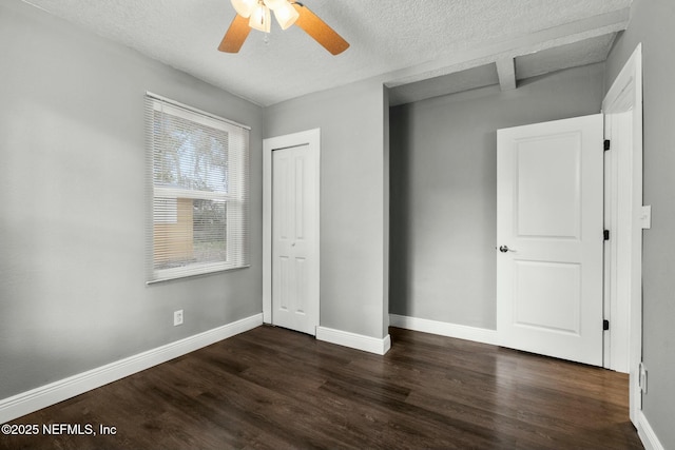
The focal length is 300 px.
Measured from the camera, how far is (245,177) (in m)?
3.28

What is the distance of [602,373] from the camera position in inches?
91.7

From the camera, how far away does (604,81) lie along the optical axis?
2488mm

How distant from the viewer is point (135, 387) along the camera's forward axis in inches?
84.6

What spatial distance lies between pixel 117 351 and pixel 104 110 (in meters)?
1.79

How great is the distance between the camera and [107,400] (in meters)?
1.98

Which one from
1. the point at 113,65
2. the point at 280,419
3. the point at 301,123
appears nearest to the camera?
the point at 280,419

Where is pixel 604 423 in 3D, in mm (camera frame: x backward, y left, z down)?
(-1759, -1566, 1162)

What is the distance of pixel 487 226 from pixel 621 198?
0.98 metres

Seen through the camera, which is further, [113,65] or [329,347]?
[329,347]

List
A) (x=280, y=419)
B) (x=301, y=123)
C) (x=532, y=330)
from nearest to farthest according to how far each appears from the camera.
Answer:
(x=280, y=419) < (x=532, y=330) < (x=301, y=123)

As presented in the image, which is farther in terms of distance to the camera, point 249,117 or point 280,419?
point 249,117

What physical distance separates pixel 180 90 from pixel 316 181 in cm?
146

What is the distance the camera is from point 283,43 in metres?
2.27

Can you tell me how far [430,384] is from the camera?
2.19 metres

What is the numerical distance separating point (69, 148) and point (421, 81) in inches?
114

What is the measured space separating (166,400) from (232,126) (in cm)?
247

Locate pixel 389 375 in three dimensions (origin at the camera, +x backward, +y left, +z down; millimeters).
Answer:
(-2324, -404, 1168)

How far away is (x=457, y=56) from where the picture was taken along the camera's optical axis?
242cm

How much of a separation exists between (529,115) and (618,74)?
2.32ft

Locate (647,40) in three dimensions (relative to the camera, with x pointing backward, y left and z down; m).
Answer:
(-1.62, -1.67, -1.00)

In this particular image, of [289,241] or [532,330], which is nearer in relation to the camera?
[532,330]

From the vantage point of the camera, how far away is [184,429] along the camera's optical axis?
172 centimetres
